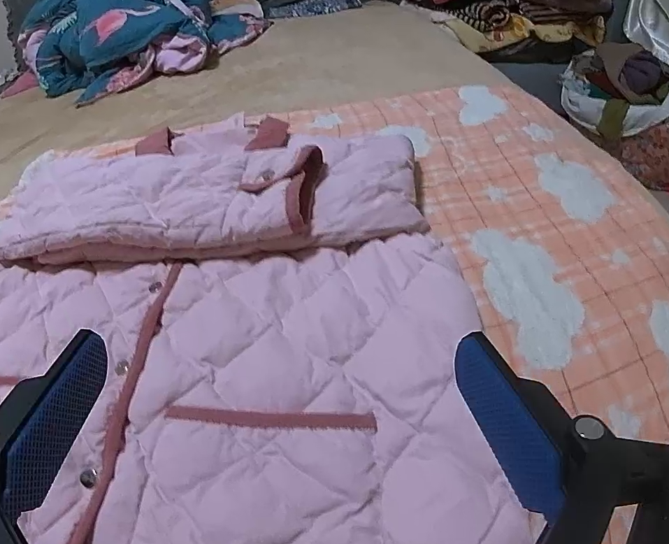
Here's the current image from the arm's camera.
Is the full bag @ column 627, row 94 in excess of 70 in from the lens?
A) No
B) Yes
A
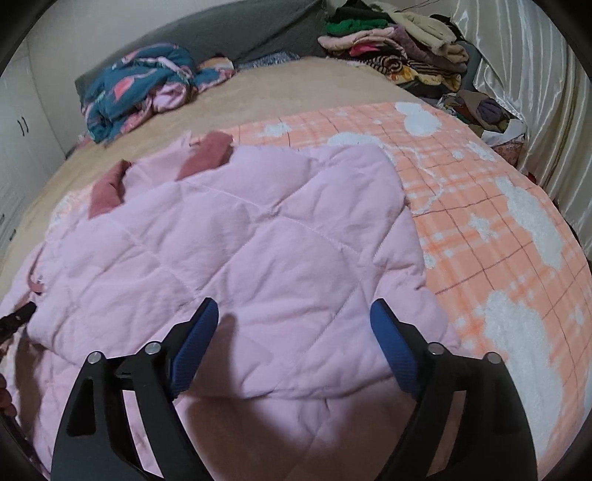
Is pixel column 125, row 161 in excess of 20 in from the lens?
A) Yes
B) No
B
